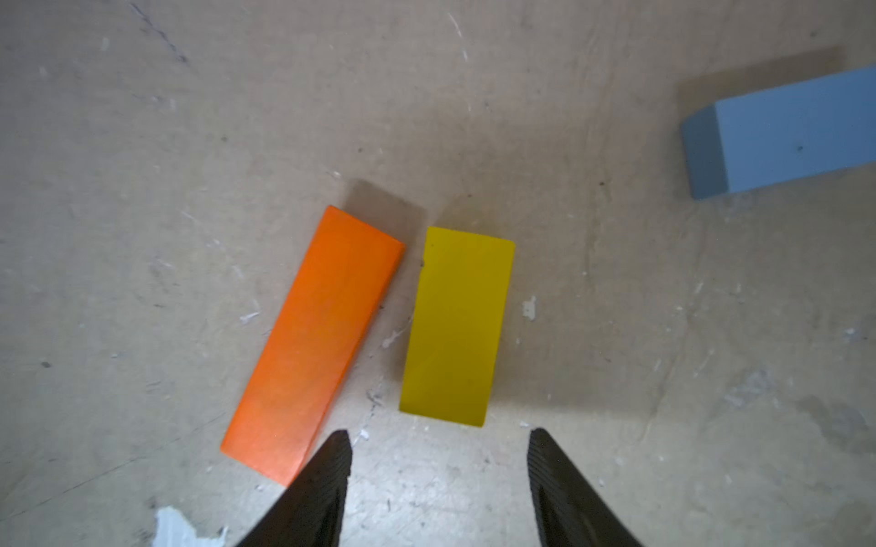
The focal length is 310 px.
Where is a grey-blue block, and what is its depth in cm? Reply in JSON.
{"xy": [787, 136], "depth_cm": 10.0}
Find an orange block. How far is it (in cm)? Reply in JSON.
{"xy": [312, 341], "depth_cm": 10.6}
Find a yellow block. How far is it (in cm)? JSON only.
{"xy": [457, 327], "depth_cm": 10.4}
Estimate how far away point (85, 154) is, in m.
0.119
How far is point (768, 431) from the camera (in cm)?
11.8
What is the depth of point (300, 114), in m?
0.117
